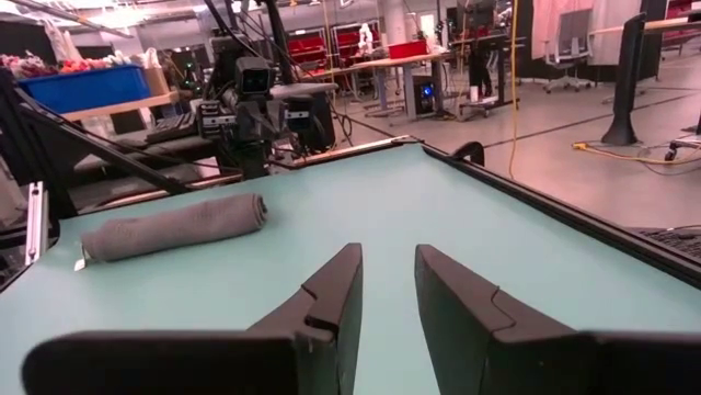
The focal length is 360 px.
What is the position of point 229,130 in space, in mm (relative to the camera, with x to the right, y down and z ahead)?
(-196, -111, 573)

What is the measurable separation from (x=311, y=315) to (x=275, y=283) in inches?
14.37

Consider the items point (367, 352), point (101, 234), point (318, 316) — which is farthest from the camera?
point (101, 234)

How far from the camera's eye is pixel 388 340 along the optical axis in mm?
307

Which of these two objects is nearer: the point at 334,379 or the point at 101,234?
the point at 334,379

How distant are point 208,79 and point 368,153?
0.408 metres

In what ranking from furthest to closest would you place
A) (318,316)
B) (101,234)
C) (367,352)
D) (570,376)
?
(101,234)
(367,352)
(318,316)
(570,376)

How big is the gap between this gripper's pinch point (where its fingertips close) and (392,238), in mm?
366

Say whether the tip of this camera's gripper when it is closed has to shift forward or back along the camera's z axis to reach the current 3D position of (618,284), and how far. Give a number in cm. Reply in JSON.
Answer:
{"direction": "forward", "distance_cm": 22.0}

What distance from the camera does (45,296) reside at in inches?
17.81

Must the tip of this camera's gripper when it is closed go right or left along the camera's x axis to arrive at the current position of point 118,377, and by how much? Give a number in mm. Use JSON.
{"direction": "left", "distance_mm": 34}

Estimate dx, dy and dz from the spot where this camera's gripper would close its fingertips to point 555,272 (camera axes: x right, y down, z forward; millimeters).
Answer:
(199, 56, 250)

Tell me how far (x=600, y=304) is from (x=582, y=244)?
0.348ft

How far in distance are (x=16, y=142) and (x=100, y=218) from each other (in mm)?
188

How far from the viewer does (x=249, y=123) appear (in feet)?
1.831

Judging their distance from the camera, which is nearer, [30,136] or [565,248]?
[565,248]

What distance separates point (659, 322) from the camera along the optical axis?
28.3 centimetres

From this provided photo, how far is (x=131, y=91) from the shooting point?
124.1 cm

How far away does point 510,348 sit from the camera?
54 mm

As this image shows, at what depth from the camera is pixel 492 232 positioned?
45.0cm

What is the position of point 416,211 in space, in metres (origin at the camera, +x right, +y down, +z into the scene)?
(0.100, 0.018, 0.538)

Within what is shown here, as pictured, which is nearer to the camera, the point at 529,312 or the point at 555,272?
the point at 529,312

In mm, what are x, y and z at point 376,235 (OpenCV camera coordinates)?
(35, 50, 487)

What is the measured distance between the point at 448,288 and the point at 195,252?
50.2cm

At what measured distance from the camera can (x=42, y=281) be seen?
494 mm

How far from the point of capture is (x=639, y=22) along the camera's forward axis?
2.330 meters

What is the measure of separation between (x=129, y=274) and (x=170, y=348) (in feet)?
1.743
